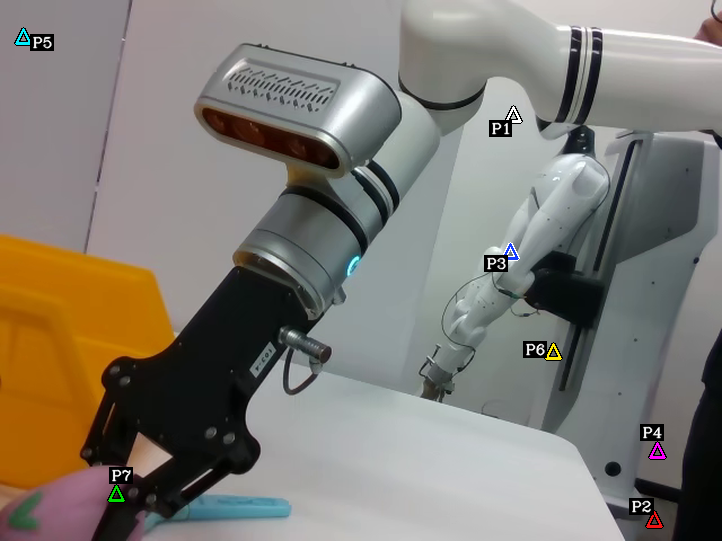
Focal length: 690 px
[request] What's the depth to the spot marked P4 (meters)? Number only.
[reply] 2.71
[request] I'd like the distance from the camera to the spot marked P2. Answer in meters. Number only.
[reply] 2.50
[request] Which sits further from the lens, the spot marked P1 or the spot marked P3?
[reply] spot marked P1
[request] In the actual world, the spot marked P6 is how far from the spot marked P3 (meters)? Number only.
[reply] 0.34
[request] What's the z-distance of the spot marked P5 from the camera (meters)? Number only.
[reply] 0.63
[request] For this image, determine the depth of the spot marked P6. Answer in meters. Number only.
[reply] 2.16
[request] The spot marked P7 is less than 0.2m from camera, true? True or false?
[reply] False
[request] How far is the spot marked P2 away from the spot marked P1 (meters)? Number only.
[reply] 1.55
